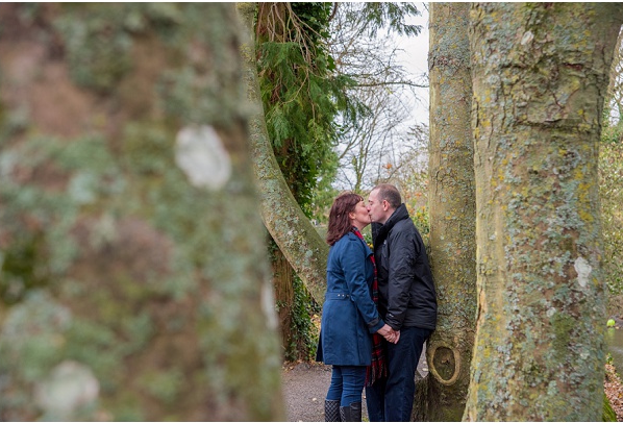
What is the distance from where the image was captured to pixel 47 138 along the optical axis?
823 millimetres

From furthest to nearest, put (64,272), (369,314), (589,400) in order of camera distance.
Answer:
1. (369,314)
2. (589,400)
3. (64,272)

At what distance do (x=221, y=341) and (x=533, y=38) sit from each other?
1.89 m

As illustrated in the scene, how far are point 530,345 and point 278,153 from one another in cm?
671

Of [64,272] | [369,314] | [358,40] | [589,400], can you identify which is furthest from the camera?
[358,40]

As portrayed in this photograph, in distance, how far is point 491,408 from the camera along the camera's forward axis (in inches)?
91.3

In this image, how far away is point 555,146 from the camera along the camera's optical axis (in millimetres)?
2196

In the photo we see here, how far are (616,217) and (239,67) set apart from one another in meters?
12.0

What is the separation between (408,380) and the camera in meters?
4.57

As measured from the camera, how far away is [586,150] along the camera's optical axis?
2.21 metres

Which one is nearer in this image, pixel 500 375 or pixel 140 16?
pixel 140 16

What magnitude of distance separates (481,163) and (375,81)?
27.6ft

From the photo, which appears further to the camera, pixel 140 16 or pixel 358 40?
pixel 358 40

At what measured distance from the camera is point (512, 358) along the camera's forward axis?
89.3 inches

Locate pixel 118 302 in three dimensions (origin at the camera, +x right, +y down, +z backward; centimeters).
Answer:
(-27, 13, -81)

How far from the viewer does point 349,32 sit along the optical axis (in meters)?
9.74

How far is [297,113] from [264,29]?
64.6 inches

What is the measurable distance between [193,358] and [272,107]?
22.1 ft

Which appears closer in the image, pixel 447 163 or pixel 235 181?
pixel 235 181

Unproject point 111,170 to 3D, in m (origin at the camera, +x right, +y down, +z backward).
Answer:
(-0.29, -0.06, -0.83)

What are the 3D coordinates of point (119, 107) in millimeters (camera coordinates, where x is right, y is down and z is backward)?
(-284, -153, -845)

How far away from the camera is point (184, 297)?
831mm

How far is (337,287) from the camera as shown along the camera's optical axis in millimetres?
4675
